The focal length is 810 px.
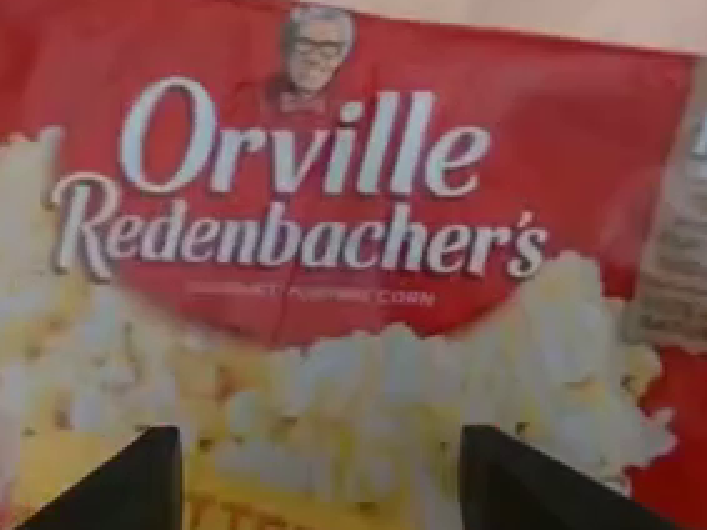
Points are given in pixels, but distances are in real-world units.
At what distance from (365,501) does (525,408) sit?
2.4 cm

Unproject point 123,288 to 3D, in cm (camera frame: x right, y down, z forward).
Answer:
(-3.3, 0.3, 11.3)

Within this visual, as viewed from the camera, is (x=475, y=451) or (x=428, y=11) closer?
(x=475, y=451)

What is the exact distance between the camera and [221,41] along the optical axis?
0.12 metres

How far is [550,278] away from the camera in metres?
0.11

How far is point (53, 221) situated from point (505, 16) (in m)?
0.07

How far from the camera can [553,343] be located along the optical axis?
0.352 feet

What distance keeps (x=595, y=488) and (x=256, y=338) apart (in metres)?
0.05

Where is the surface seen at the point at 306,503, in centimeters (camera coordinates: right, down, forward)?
(-0.7, 3.2, 10.7)

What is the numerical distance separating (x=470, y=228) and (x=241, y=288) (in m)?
0.03

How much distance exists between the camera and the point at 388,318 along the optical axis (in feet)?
0.36

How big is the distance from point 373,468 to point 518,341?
0.083 ft

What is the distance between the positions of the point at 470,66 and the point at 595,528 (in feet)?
0.20

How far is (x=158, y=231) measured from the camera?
0.370 ft

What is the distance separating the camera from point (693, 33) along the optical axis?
119 mm

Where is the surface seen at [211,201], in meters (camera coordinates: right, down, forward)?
(-0.020, -0.009, 0.112)

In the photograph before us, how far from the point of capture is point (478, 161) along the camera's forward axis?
0.11 metres

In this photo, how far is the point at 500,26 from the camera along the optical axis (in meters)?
0.12

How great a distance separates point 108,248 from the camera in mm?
113
